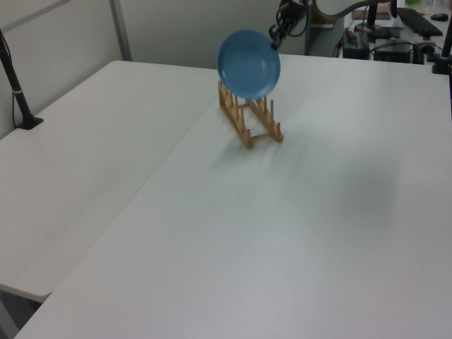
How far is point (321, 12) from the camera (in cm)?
97.3
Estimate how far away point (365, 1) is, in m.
0.922
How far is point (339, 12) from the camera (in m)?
0.956
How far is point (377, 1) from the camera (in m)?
0.915
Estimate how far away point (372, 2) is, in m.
0.919
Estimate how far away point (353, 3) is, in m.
0.933
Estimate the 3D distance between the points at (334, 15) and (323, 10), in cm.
2.8
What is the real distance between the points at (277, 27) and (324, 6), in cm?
21.4
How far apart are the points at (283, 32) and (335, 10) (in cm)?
25.9
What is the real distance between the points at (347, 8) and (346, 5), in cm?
0.8
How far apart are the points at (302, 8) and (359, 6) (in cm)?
20.1
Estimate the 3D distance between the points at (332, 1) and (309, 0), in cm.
14.9
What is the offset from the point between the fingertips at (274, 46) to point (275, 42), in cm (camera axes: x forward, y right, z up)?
-3.0, -0.1, 0.4
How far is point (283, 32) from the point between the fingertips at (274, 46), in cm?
7.1
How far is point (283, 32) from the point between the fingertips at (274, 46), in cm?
7.6
